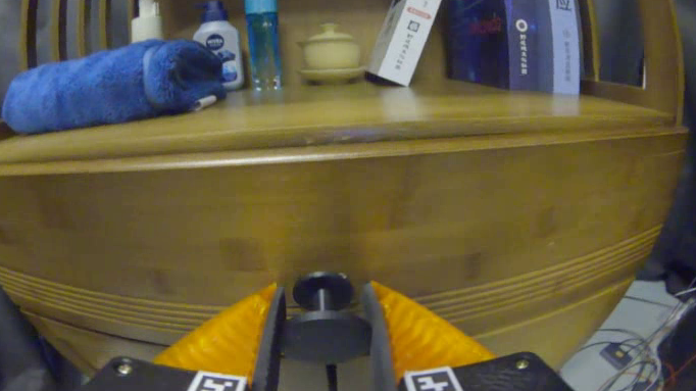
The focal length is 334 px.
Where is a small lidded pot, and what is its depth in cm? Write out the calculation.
Pixel: (330, 51)
Opposite edges: (301, 55), (360, 50)
Size in the image = sqrt((360 - 301)**2 + (55 - 50)**2) = 59 px
True size ~ 6.6 cm
Distance = focal length * true size / size in the image = 334 * 6.6 / 59 = 37.4 cm
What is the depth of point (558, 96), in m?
0.226
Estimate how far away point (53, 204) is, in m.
0.138
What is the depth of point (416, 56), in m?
0.300
